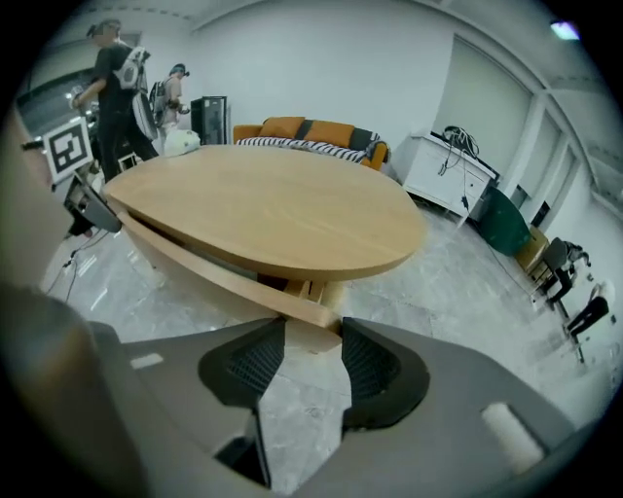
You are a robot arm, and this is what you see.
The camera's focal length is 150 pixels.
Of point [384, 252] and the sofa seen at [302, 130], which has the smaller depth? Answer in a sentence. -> Point [384, 252] is the nearer one.
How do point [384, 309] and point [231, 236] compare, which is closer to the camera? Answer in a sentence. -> It's point [231, 236].
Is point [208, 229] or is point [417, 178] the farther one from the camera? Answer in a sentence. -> Point [417, 178] is the farther one.
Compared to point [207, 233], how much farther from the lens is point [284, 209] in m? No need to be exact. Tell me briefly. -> About 0.04 metres.
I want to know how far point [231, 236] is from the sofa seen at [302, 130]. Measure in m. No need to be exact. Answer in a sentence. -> It comes to 2.02 metres.
